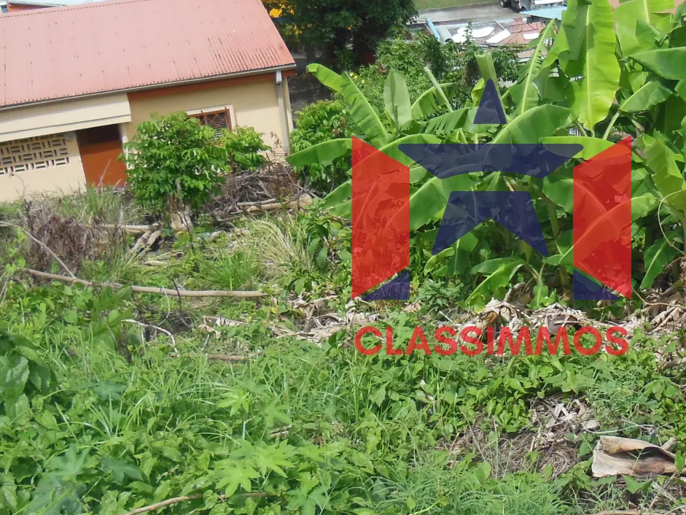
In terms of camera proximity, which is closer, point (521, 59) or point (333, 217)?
point (333, 217)

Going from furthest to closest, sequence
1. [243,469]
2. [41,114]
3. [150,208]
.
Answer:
[41,114], [150,208], [243,469]

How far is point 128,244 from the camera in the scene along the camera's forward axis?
9198mm

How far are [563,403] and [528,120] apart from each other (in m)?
1.55

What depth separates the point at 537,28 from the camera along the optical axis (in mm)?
23608

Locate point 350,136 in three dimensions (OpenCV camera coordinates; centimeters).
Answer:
(6, -91, 736)

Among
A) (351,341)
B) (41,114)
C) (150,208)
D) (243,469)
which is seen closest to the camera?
(243,469)

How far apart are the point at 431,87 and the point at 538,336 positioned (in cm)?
297

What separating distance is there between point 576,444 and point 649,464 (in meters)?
0.39

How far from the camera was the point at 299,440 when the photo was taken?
426cm

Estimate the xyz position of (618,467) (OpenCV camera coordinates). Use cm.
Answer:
(118, 90, 407)

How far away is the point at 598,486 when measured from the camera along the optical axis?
403 centimetres

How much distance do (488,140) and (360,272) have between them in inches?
51.4

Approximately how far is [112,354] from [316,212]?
2.64 meters

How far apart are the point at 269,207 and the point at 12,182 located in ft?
24.8

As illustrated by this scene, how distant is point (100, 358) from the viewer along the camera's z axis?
5146 millimetres

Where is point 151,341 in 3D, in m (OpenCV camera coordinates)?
(-1.07, 0.48, 5.80)

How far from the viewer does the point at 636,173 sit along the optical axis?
5299mm

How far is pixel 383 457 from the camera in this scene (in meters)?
4.14

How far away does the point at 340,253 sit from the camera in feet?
22.6

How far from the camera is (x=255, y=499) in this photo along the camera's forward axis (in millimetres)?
3680

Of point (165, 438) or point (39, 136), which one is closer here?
point (165, 438)
